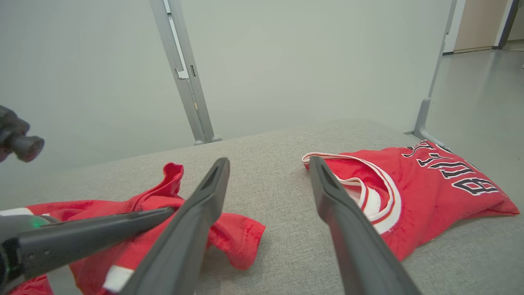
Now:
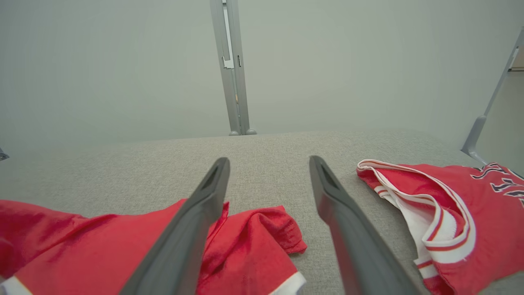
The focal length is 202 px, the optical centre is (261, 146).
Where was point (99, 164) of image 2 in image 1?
[50, 194]
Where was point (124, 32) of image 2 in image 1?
[67, 52]
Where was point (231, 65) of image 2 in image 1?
[185, 76]
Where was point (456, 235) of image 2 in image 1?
[380, 210]
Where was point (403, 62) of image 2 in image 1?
[348, 58]
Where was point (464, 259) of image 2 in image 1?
[389, 230]
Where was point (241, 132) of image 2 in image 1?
[206, 140]
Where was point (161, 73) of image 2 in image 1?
[112, 90]
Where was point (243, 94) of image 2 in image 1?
[202, 102]
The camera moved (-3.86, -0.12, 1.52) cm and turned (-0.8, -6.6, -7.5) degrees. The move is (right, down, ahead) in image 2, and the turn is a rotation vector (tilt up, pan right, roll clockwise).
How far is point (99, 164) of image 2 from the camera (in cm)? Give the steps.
Same point in image 1: (50, 194)
Lens distortion: too large to triangulate
Estimated depth ≈ 37.4 cm
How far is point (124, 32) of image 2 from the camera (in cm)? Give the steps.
Same point in image 1: (67, 52)
Lens distortion: too large to triangulate
Estimated depth ≈ 60.1 cm
